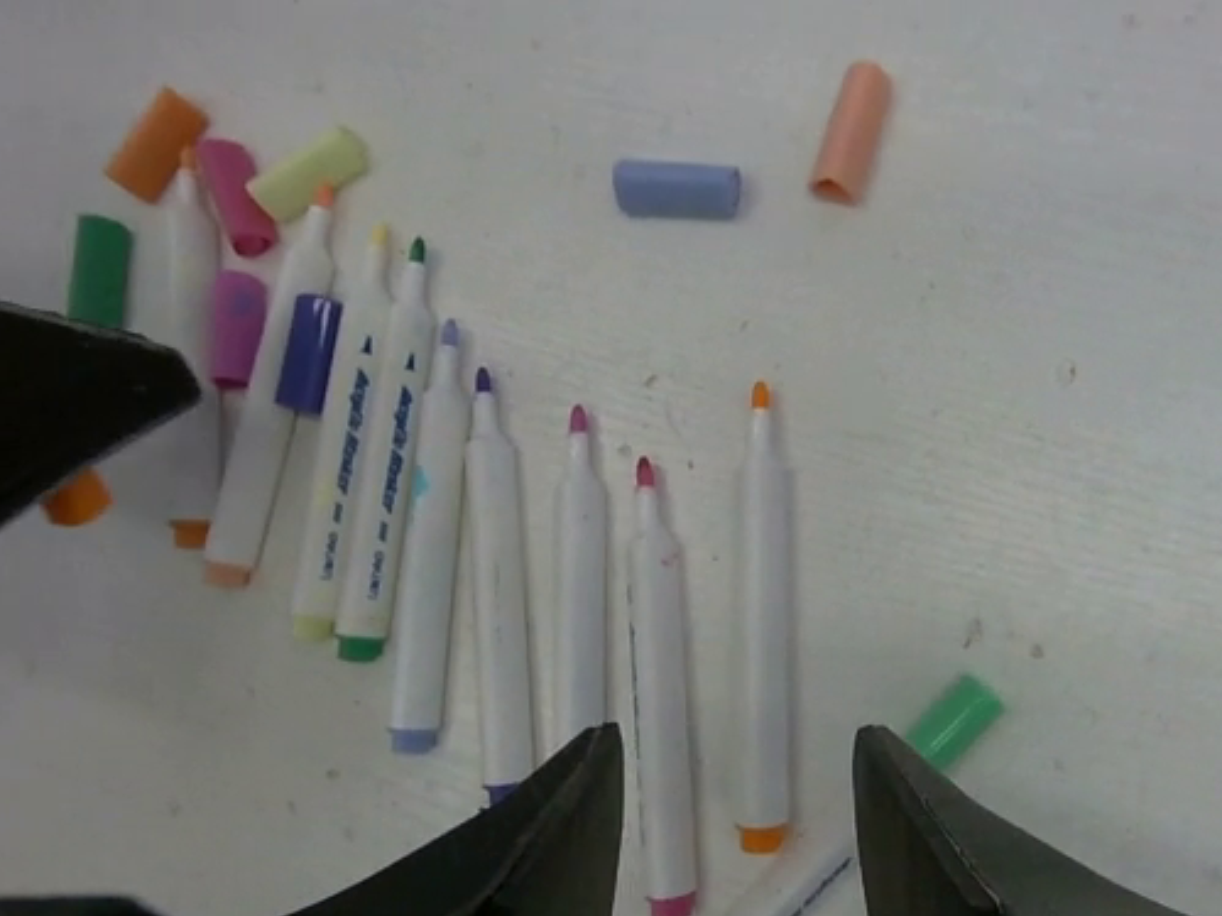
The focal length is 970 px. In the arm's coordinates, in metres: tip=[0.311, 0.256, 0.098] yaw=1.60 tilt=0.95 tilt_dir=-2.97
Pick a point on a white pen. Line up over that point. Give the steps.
White pen: at (422, 630)
Spot straight below the gripper: (811, 694)
Offset right in the image ≈ -0.098 m
Offset up in the image ≈ 0.016 m
Image right, in the arm's axes = (cos(yaw), sin(yaw)) = (cos(1.60), sin(1.60)) = (-0.029, 1.000)
Image up, in the arm's axes = (-sin(yaw), cos(yaw)) = (-1.000, -0.029)
Move = offset right × image right + offset up × image up = -0.098 × (-0.029, 1.000) + 0.016 × (-1.000, -0.029) = (-0.013, -0.098) m
New position = tip + move = (0.311, 0.256) + (-0.013, -0.098) = (0.298, 0.158) m
Distance to move = √((-0.013)² + (-0.098)²) = 0.099 m
Lined up to begin with (within 0.02 m)? 0.099 ≥ 0.02, so no
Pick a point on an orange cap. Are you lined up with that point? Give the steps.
Orange cap: at (172, 123)
Spot straight below the gripper: (811, 694)
Offset right in the image ≈ -0.175 m
Offset up in the image ≈ 0.157 m
Image right, in the arm's axes = (cos(yaw), sin(yaw)) = (cos(1.60), sin(1.60)) = (-0.029, 1.000)
Image up, in the arm's axes = (-sin(yaw), cos(yaw)) = (-1.000, -0.029)
Move = offset right × image right + offset up × image up = -0.175 × (-0.029, 1.000) + 0.157 × (-1.000, -0.029) = (-0.152, -0.180) m
New position = tip + move = (0.311, 0.256) + (-0.152, -0.180) = (0.159, 0.076) m
Distance to move = √((-0.152)² + (-0.180)²) = 0.236 m
Lined up (within 0.02 m)? 0.236 ≥ 0.02, so no
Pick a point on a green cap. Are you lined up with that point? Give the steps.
Green cap: at (101, 253)
Spot straight below the gripper: (811, 694)
Offset right in the image ≈ -0.198 m
Offset up in the image ≈ 0.123 m
Image right, in the arm's axes = (cos(yaw), sin(yaw)) = (cos(1.60), sin(1.60)) = (-0.029, 1.000)
Image up, in the arm's axes = (-sin(yaw), cos(yaw)) = (-1.000, -0.029)
Move = offset right × image right + offset up × image up = -0.198 × (-0.029, 1.000) + 0.123 × (-1.000, -0.029) = (-0.117, -0.202) m
New position = tip + move = (0.311, 0.256) + (-0.117, -0.202) = (0.194, 0.054) m
Distance to move = √((-0.117)² + (-0.202)²) = 0.233 m
Lined up (within 0.02 m)? 0.233 ≥ 0.02, so no
